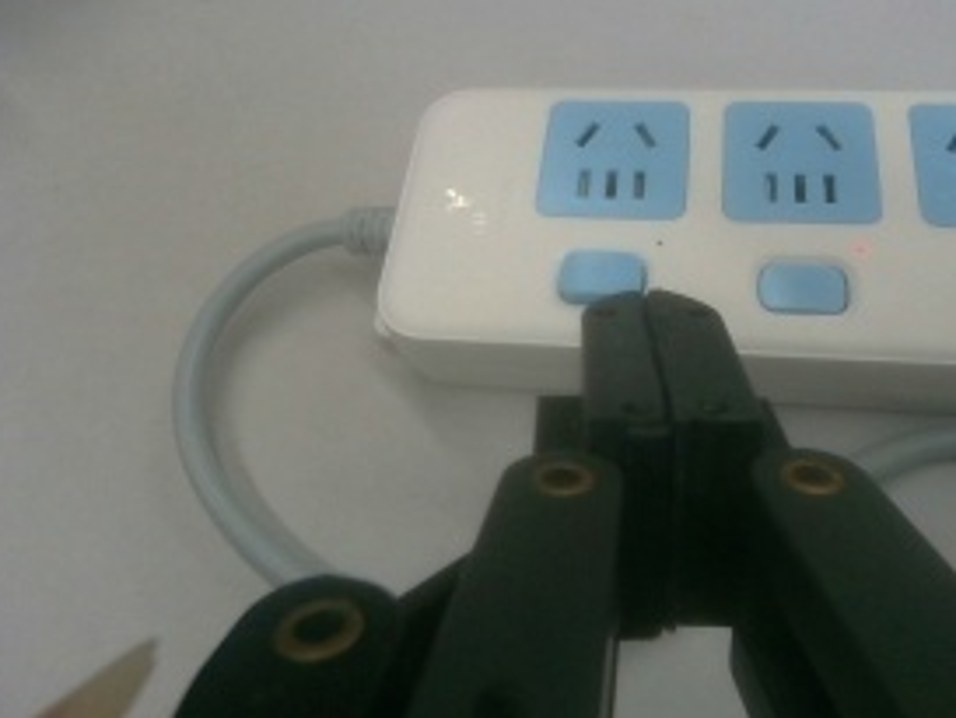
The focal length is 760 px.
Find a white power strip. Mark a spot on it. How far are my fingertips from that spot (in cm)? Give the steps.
Where the fingertips would meet: at (636, 359), depth ≈ 11.2 cm
White power strip: at (782, 243), depth ≈ 16.2 cm
Ahead = object depth - fingertip depth = 16.2 - 11.2 = 5.0 cm
Right of the fingertips ≈ 3.5 cm
Down from the fingertips ≈ -2.1 cm
Straight-line distance = √(ahead² + right² + down²) = √(5.0² + 3.5² + (-2.1)²) = 6.5 cm
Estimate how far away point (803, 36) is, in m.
0.228
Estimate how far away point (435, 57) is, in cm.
23.9
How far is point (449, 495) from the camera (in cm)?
17.4
